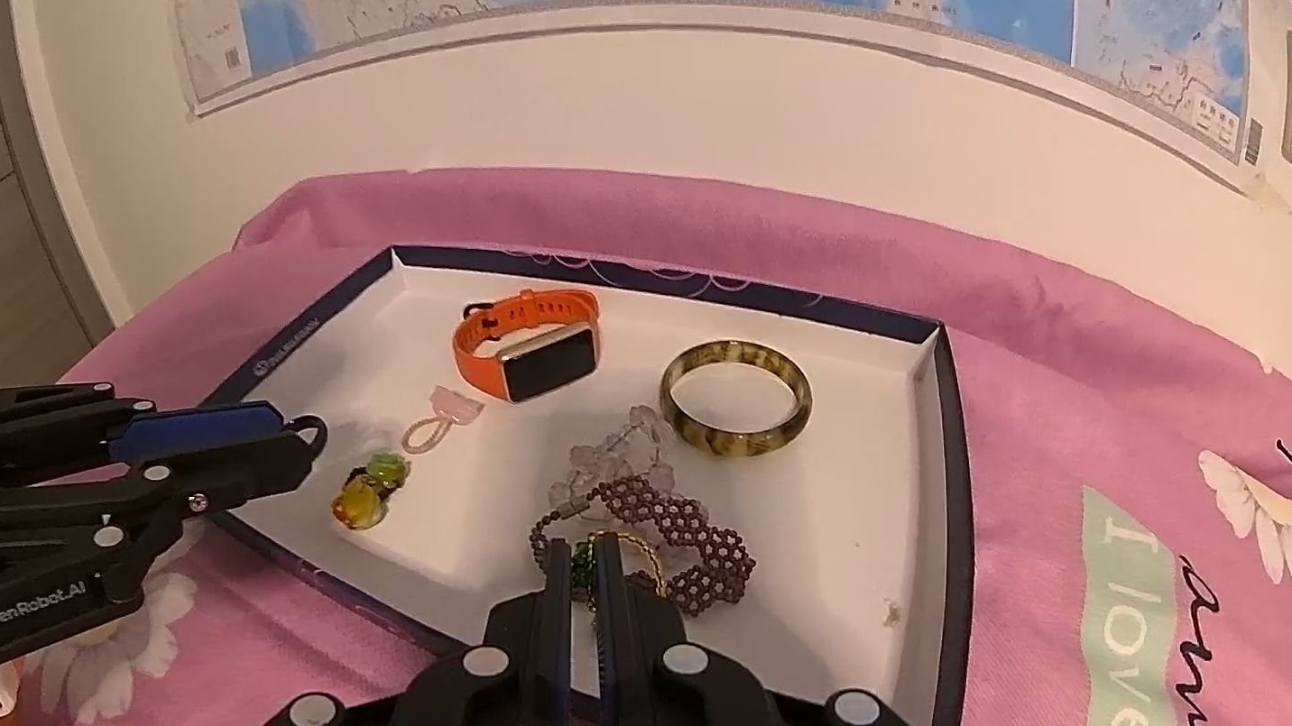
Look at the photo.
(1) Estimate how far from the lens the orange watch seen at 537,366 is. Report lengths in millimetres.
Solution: 225
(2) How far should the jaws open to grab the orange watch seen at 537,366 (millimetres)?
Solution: 62
